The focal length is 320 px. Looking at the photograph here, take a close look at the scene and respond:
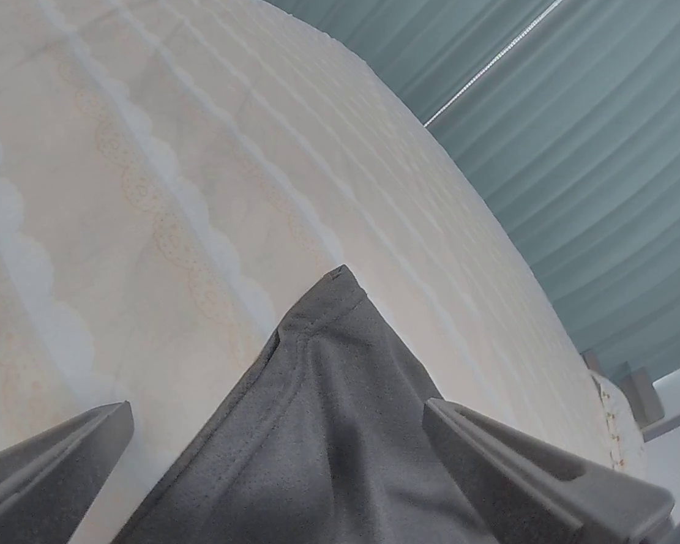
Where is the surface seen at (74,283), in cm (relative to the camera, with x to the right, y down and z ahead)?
(-8.8, 0.5, 8.3)

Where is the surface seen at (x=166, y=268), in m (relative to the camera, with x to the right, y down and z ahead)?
(-0.068, -0.001, 0.113)

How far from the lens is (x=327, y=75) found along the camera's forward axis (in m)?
0.501

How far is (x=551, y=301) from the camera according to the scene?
1.392m

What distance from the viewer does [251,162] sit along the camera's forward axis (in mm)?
189

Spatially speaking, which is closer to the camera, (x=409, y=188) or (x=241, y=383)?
(x=241, y=383)

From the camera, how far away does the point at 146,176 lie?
125 millimetres

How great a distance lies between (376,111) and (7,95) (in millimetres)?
600

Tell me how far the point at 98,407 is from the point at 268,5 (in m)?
0.817

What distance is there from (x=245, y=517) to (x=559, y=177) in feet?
4.992

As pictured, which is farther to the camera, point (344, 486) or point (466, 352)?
point (466, 352)

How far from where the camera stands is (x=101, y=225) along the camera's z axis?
99 mm

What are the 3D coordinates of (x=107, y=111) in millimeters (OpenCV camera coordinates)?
(-116, -84, 123)

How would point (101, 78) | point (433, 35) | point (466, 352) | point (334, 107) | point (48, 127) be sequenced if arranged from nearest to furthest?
1. point (48, 127)
2. point (101, 78)
3. point (466, 352)
4. point (334, 107)
5. point (433, 35)

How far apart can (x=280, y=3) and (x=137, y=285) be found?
1.805m

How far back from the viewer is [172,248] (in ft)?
0.392

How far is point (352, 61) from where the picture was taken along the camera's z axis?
0.838 metres

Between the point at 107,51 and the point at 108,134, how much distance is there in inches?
3.65

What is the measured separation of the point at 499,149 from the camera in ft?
4.039

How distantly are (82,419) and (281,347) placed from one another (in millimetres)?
80

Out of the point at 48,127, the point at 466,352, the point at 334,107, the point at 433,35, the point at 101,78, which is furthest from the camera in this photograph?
the point at 433,35

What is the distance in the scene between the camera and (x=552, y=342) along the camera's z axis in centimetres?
70.5

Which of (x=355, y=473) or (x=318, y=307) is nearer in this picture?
(x=355, y=473)
